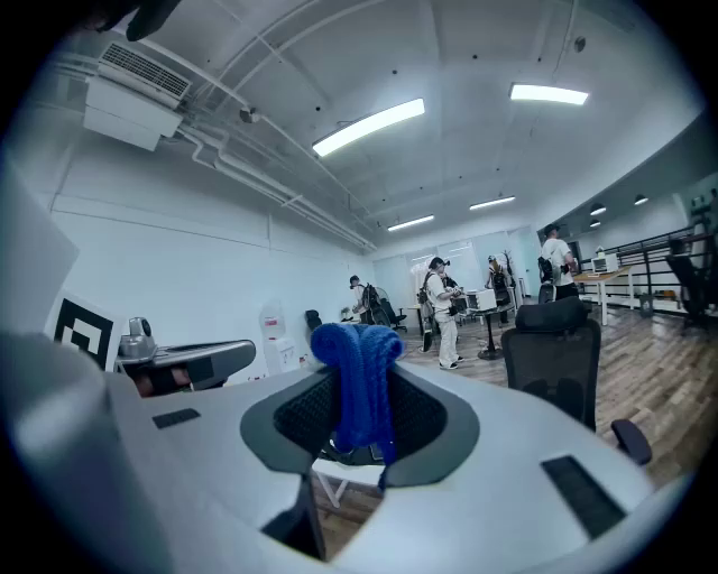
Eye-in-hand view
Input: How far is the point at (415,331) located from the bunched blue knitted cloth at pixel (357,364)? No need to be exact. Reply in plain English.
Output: Measured point to point, the point at (415,331) and the bunched blue knitted cloth at pixel (357,364) are 4.8 m apart.
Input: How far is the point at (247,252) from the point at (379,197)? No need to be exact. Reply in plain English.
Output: In the real scene, the point at (247,252) and the point at (379,197) are separated by 3.5 m, point to point.
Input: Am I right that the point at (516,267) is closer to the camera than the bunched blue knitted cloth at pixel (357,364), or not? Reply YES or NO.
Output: NO
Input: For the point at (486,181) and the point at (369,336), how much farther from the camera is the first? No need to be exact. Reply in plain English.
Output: The camera's distance to the point at (486,181) is greater than its distance to the point at (369,336) by 3.4 m.
